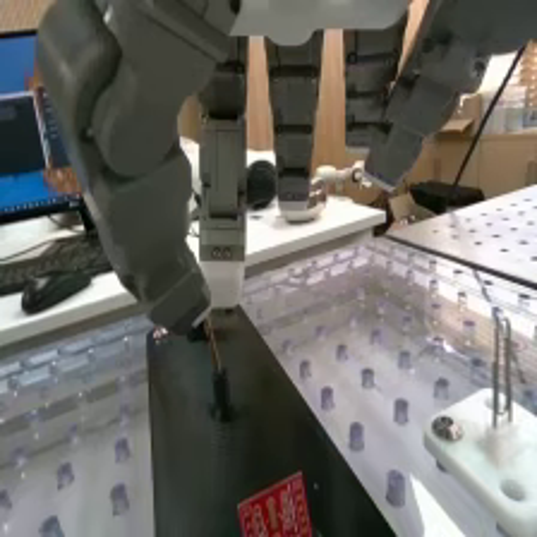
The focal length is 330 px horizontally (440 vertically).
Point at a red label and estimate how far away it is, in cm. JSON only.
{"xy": [276, 509], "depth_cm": 9.2}
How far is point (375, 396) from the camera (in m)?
0.16
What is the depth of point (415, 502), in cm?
11.4
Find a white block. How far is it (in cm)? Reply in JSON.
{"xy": [485, 461], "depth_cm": 11.1}
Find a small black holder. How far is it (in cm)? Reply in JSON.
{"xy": [224, 399], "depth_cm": 14.9}
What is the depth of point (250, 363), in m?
0.18
